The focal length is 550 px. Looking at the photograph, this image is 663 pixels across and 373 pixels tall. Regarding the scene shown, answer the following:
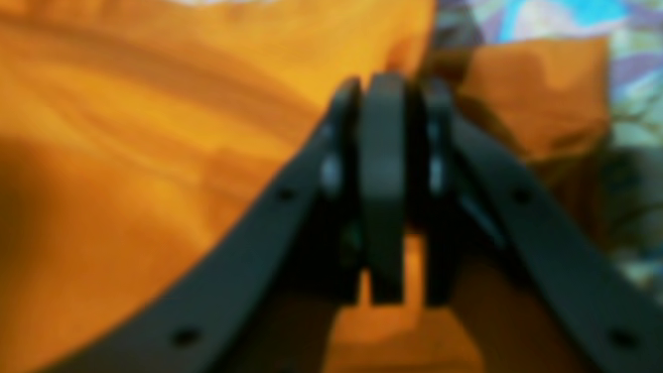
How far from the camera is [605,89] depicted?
143mm

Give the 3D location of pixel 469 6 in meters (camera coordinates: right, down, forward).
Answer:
(0.040, -0.053, 0.152)

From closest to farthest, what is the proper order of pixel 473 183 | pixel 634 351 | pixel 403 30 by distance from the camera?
pixel 634 351 → pixel 473 183 → pixel 403 30

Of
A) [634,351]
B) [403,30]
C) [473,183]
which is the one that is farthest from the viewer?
[403,30]

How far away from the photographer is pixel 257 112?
15.2cm

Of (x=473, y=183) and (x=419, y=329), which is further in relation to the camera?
(x=419, y=329)

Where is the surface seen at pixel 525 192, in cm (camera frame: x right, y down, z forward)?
(3.0, 0.1, 8.1)

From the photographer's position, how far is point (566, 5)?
14.4 centimetres

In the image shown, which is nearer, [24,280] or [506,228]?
[506,228]

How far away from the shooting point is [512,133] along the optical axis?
0.139 meters

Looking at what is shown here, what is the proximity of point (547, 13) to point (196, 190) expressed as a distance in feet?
0.371

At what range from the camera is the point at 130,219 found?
0.568ft

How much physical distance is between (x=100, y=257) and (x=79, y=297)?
14 mm

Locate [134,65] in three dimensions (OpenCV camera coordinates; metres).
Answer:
(-0.056, -0.035, 0.162)

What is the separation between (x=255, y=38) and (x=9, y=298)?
114 mm

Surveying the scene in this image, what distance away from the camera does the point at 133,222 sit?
0.173 meters

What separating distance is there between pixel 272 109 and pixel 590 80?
88mm

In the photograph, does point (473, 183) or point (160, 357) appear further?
point (473, 183)

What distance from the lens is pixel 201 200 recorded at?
16.3cm

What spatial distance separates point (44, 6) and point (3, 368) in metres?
0.114

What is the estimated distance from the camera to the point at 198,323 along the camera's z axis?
0.211 feet

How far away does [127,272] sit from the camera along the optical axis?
0.175 m
